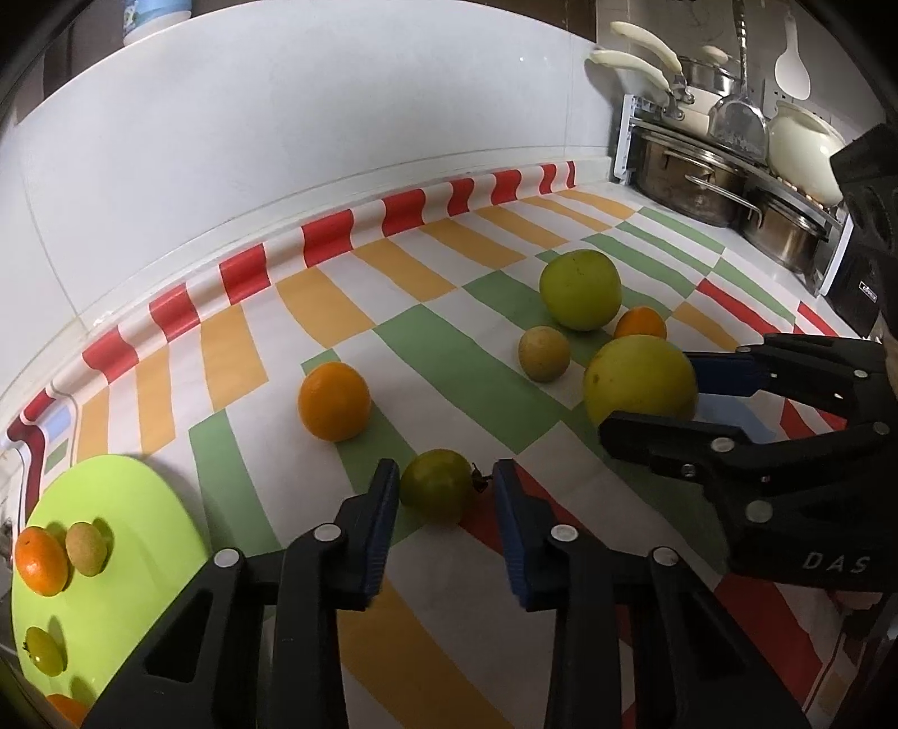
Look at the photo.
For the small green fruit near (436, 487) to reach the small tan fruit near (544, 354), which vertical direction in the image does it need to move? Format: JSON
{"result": "up"}

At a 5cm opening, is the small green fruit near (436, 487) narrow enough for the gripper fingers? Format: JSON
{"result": true}

